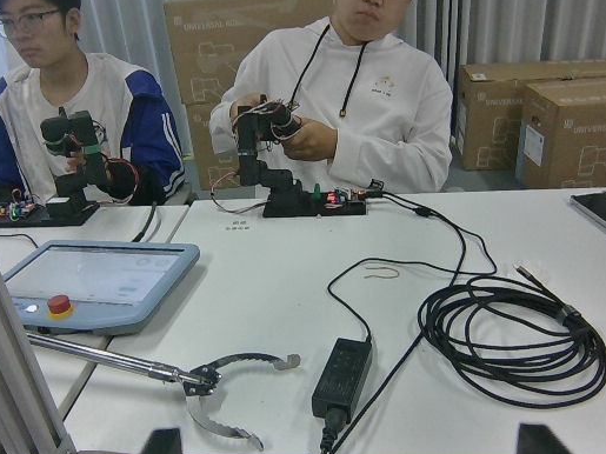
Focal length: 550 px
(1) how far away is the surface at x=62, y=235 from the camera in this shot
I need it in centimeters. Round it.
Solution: about 111 cm
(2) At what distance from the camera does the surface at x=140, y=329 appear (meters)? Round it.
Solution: about 0.81 m
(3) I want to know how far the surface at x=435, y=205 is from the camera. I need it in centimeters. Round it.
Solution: about 112 cm
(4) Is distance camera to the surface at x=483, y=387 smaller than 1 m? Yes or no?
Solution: yes
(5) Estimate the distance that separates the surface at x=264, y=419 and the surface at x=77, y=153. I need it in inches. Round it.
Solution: about 28 in
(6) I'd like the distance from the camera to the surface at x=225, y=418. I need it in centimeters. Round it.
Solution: about 63 cm
